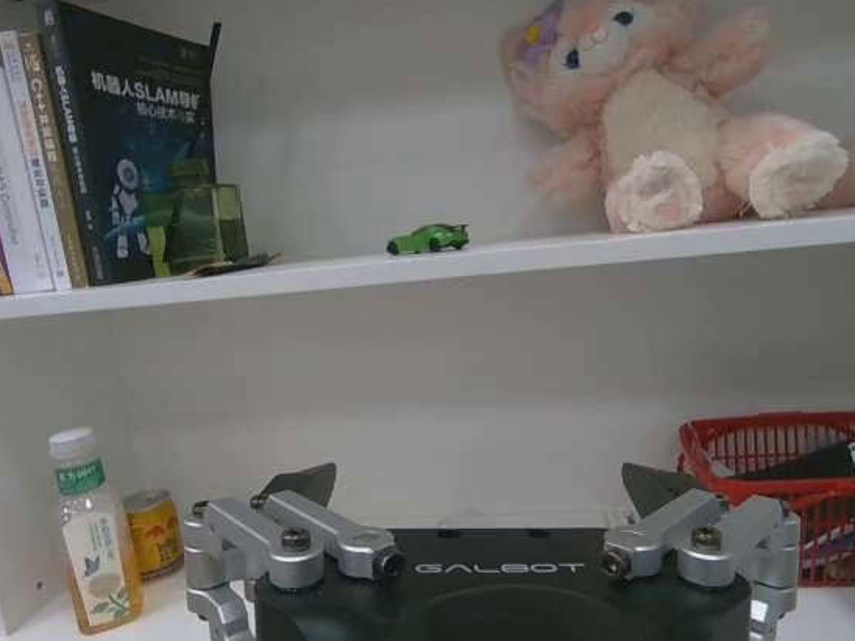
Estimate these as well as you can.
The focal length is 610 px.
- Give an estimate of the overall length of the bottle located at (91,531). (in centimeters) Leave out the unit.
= 20.4
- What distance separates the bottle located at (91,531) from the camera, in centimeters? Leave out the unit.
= 59.7
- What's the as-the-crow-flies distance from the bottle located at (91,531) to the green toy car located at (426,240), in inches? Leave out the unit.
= 17.1
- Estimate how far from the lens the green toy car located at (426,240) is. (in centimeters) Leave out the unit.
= 54.3
